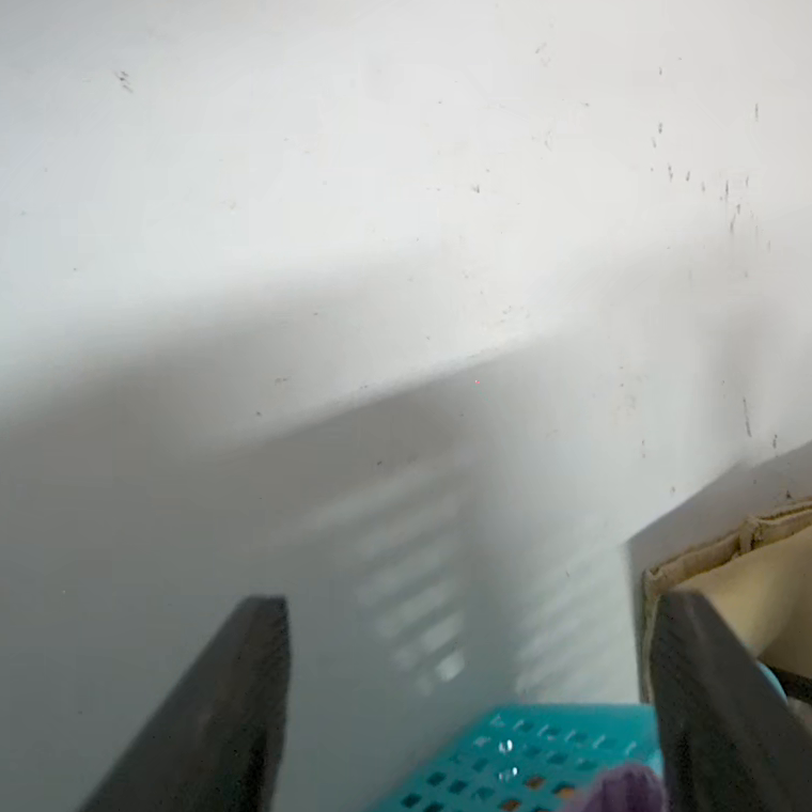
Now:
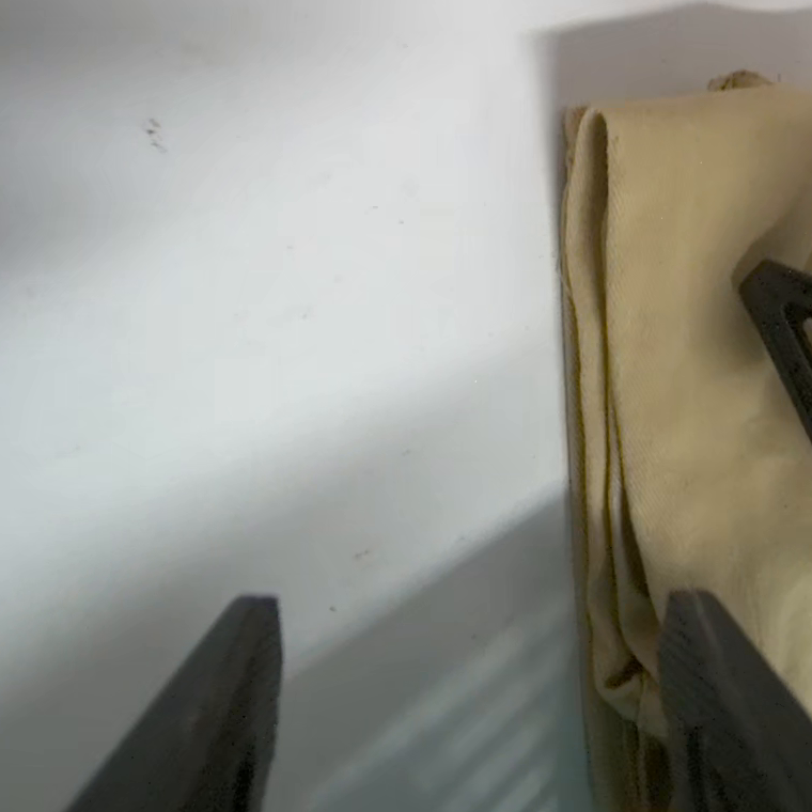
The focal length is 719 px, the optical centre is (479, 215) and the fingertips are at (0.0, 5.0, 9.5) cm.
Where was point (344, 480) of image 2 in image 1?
[265, 324]
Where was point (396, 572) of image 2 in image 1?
[310, 400]
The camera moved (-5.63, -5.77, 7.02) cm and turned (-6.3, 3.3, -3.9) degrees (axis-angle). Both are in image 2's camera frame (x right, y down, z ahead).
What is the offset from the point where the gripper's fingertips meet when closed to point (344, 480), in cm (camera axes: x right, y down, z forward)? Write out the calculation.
In image 1: (265, 324)
Lens distortion: small
Corrected for the turn = (265, 324) rotated by (6.3, -3.3, 3.9) degrees = (217, 229)
Disparity in y = 229 − 480 = -251 px
Pixels from centre = 229 − 215 = 14 px
Depth = (focal length × move down − pixels from centre × move ahead) / disparity = (719 × (-5.77) − 14 × 7.02) / (-251) = (-4148.63 − 98.28) / (-251) = -4246.91 / (-251) = 16.9 cm
Right of the camera ≈ -3.2 cm
Down from the camera ≈ 5.8 cm
From the fingertips = (right, down, depth) − fingertips = (-3.2, 5.8, 16.9) − (0.0, 5.0, 9.5) = (-3.2, 0.8, 7.4) cm
Between the fingers? no
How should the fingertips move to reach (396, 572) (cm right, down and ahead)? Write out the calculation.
In image 1: (310, 400)
Lens distortion: small
Corrected for the turn = (310, 400) rotated by (6.3, -3.3, 3.9) degrees = (260, 307)
Disparity in y = 307 − 572 = -265 px
Pixels from centre = 307 − 215 = 92 px
Depth = (focal length × move down − pixels from centre × move ahead) / disparity = (719 × (-5.77) − 92 × 7.02) / (-265) = (-4148.63 − 645.84) / (-265) = -4794.47 / (-265) = 18.1 cm
Right of the camera ≈ -2.1 cm
Down from the camera ≈ 8.4 cm
From the fingertips = (right, down, depth) − fingertips = (-2.1, 8.4, 18.1) − (0.0, 5.0, 9.5) = (-2.1, 3.4, 8.6) cm
Between the fingers? no
